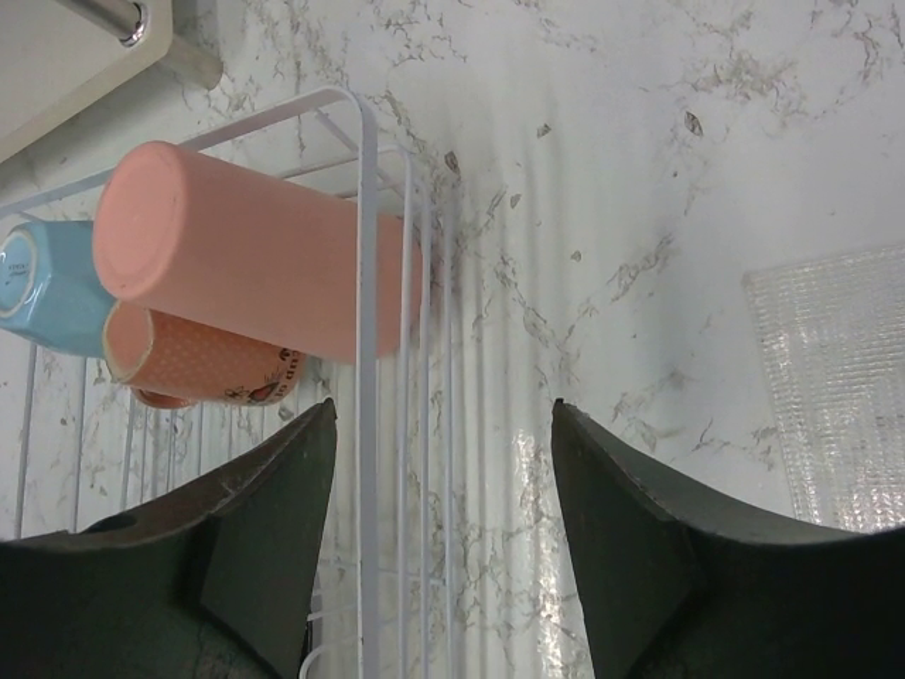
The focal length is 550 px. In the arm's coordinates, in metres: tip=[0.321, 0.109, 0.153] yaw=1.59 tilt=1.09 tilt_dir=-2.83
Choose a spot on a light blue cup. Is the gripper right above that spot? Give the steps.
Light blue cup: at (54, 303)
Spot straight below the gripper: (582, 420)
Offset right in the picture ≈ -0.232 m
Offset up in the picture ≈ 0.059 m
Picture right, in the arm's axes = (cos(yaw), sin(yaw)) = (cos(1.59), sin(1.59)) = (-0.019, 1.000)
Picture up, in the arm's axes = (-sin(yaw), cos(yaw)) = (-1.000, -0.019)
Move = offset right * picture right + offset up * picture up = -0.232 * (-0.019, 1.000) + 0.059 * (-1.000, -0.019) = (-0.055, -0.233) m
Goal = tip + move = (0.321, 0.109) + (-0.055, -0.233) = (0.266, -0.124) m
Distance to move = sqrt((-0.055)^2 + (-0.233)^2) = 0.239 m
Lined up (within 0.02 m)? 0.239 >= 0.02, so no
